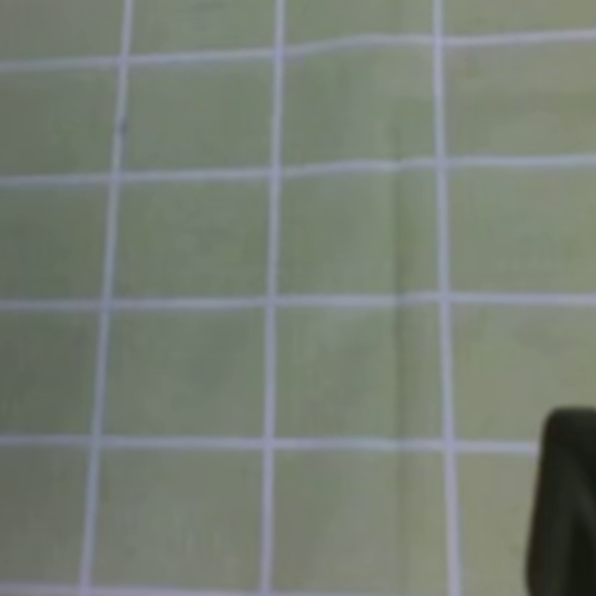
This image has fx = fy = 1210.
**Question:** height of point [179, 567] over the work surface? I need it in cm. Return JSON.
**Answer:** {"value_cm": 0.0}

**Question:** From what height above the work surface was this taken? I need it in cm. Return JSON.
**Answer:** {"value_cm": 31.7}

